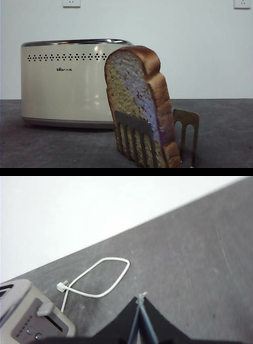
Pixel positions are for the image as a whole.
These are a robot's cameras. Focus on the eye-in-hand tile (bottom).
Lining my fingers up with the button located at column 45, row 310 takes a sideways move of 7.2 inches left.
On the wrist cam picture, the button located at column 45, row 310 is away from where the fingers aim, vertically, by 5.7 inches down.
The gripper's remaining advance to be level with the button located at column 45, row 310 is 7.8 inches.
